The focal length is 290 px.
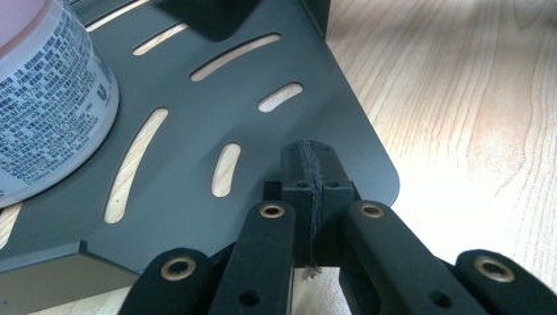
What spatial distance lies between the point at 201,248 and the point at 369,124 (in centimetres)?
8.8

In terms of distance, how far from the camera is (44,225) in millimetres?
105

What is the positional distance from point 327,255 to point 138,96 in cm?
11.9

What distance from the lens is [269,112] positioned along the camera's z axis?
5.23 inches

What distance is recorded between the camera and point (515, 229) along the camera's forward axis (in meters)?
0.10

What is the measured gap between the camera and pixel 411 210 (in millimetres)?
109

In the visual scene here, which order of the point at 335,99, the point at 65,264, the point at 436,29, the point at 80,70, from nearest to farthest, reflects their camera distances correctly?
the point at 65,264, the point at 80,70, the point at 335,99, the point at 436,29

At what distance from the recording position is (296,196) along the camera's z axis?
0.07 metres

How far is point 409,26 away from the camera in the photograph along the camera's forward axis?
6.65 inches

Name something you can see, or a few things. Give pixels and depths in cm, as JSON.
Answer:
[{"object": "tub", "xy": [45, 99], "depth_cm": 9.3}]

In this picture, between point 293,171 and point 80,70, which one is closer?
point 293,171

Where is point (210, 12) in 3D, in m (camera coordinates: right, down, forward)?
(-0.042, -0.089, 0.174)

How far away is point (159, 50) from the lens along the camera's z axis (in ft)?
0.51

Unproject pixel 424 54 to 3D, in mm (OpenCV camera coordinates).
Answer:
(80, -57, 156)

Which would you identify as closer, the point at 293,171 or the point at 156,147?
the point at 293,171

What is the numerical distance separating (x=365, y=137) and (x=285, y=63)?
0.06 metres

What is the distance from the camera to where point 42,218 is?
107 millimetres

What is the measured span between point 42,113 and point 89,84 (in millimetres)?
21
